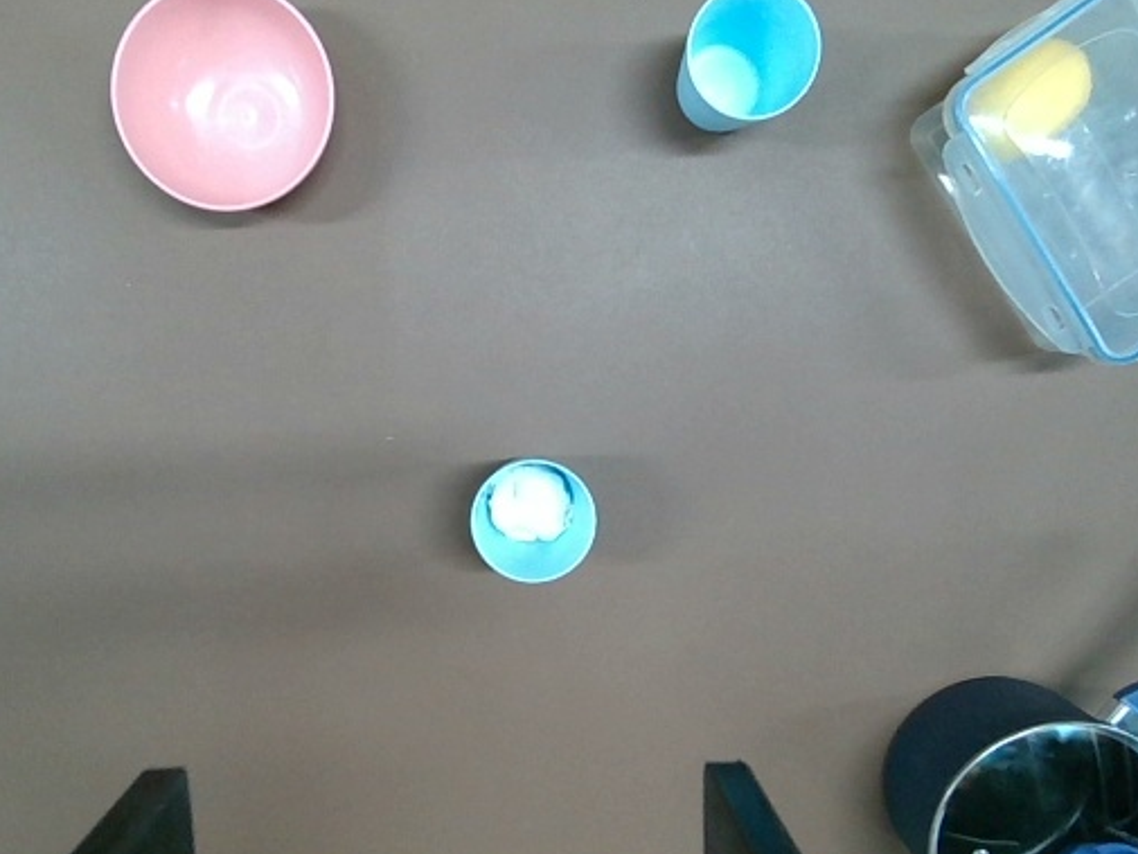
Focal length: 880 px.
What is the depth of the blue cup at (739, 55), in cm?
54.0
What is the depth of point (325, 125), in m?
0.54
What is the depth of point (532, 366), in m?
0.60
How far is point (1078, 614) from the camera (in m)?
0.63
